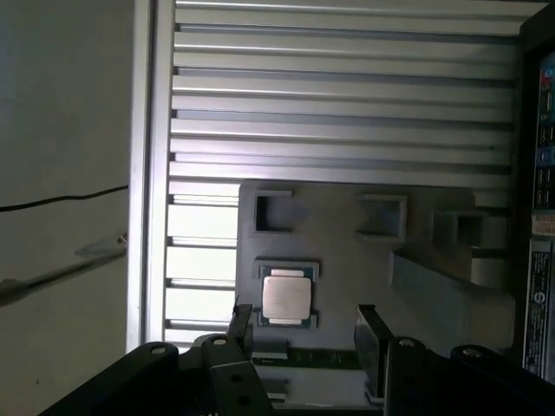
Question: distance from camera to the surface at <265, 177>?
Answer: 32 cm

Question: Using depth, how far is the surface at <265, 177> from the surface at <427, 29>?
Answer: 20 cm

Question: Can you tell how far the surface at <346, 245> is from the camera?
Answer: 31 cm

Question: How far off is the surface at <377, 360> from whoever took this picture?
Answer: 12 cm

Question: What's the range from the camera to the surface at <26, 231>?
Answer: 114 cm

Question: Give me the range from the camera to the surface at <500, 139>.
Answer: 32 cm

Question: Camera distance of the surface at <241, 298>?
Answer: 32 cm

